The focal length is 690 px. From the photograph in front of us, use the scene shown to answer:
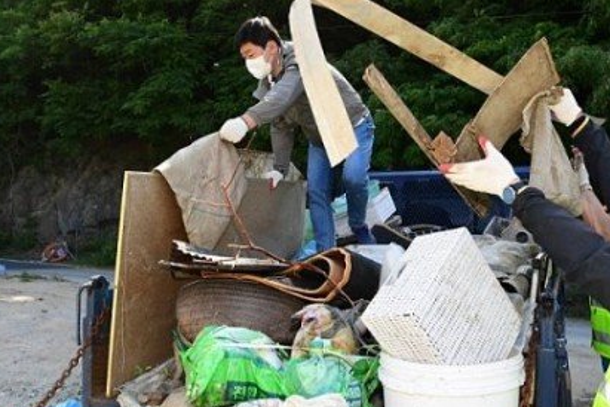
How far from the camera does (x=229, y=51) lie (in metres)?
13.3

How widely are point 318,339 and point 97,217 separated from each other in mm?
15373

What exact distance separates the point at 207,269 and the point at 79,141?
14.7 meters

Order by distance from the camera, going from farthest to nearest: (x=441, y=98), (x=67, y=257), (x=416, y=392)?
1. (x=67, y=257)
2. (x=441, y=98)
3. (x=416, y=392)

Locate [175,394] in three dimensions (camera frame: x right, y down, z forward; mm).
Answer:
(-397, 588, 2144)

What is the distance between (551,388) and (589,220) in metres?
1.13

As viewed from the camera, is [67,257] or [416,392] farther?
[67,257]

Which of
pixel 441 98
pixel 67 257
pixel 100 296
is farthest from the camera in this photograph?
pixel 67 257

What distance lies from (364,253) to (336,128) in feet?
2.46

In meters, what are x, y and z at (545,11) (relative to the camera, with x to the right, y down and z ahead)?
(3.35, -2.68, 9.55)

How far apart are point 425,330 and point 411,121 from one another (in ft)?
3.38

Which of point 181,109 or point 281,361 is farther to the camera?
point 181,109

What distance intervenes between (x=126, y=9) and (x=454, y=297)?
13657mm

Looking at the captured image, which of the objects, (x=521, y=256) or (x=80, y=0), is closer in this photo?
(x=521, y=256)

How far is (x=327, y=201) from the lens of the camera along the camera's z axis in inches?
141

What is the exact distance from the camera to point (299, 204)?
3386 millimetres

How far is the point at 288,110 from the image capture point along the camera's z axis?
3.54m

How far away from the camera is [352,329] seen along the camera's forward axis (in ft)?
6.95

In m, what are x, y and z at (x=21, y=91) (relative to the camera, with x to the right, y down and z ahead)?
(-6.60, -2.61, 16.68)

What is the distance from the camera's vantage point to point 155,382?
2.32 m

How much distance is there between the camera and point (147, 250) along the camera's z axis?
241 cm

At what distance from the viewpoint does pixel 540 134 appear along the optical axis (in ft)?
7.47

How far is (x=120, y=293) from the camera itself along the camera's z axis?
7.52ft
